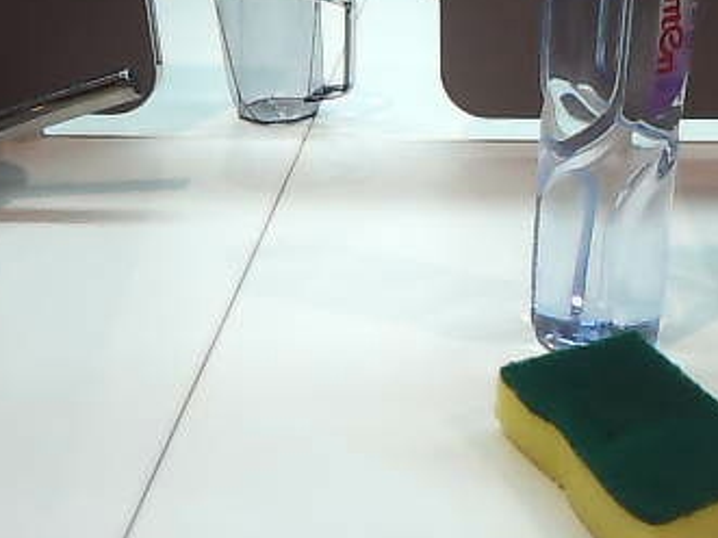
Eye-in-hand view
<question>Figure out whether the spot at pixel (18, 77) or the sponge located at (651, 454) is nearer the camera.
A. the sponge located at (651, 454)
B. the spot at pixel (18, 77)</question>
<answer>A. the sponge located at (651, 454)</answer>
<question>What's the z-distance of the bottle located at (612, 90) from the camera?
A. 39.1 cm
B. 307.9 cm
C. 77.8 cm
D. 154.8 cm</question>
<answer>A. 39.1 cm</answer>
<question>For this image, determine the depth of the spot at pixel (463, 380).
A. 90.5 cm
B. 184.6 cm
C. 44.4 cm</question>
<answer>C. 44.4 cm</answer>
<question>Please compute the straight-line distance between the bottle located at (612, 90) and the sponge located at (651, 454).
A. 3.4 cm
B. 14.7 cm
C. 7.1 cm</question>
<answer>B. 14.7 cm</answer>
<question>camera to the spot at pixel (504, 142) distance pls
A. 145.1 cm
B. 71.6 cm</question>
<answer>B. 71.6 cm</answer>
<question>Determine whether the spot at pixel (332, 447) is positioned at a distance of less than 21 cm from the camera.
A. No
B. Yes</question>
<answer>A. No</answer>
